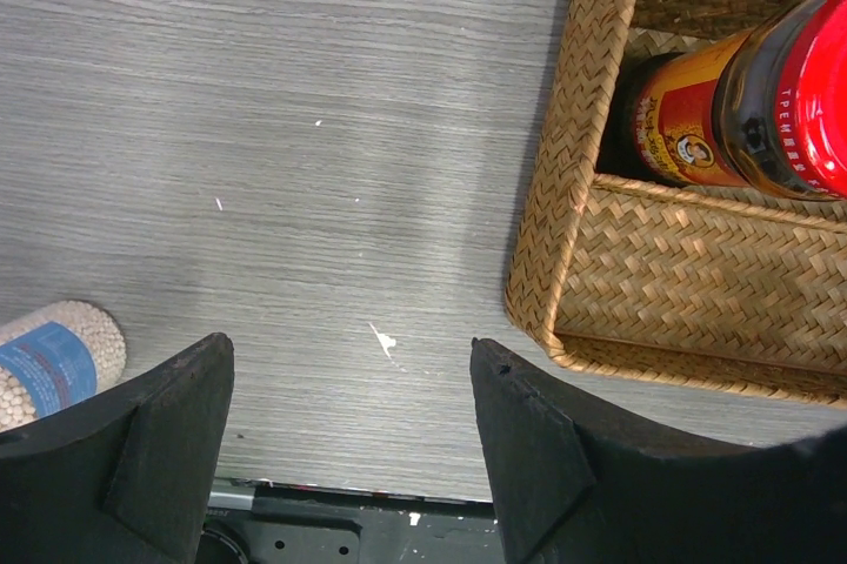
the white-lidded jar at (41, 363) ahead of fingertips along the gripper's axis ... 1.3 inches
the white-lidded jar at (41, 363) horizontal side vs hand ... left
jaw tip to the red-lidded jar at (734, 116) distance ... 5.7 inches
